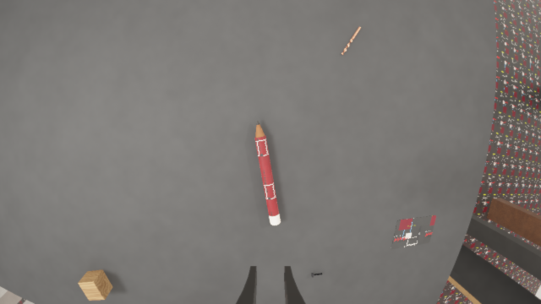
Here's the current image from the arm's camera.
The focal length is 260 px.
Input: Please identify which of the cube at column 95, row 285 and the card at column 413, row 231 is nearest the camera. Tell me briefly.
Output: The cube is closer.
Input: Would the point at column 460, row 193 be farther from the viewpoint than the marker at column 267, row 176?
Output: Yes.
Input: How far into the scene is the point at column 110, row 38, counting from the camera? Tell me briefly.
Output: About 27.7 cm from the camera.
